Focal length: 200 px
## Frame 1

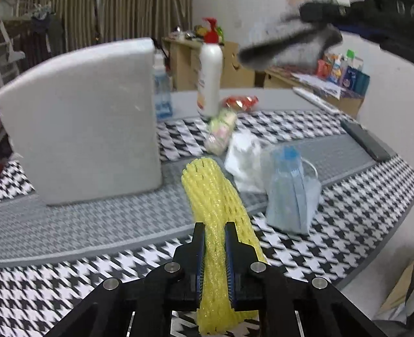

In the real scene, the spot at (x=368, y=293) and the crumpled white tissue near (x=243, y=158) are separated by 23.7 cm, point to point.
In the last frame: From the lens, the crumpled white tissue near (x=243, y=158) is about 26.9 cm away.
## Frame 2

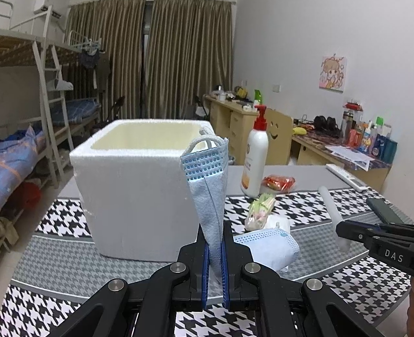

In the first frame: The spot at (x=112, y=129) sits 17.0 cm from the camera.
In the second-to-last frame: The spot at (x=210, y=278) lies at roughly 9.8 cm from the camera.
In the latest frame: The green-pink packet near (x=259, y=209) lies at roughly 34.1 cm from the camera.
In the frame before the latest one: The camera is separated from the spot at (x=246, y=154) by 27.8 cm.
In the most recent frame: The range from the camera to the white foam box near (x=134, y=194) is 20.9 cm.
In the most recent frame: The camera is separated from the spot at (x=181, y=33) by 312.4 cm.
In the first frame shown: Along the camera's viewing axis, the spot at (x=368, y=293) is 13.2 cm out.
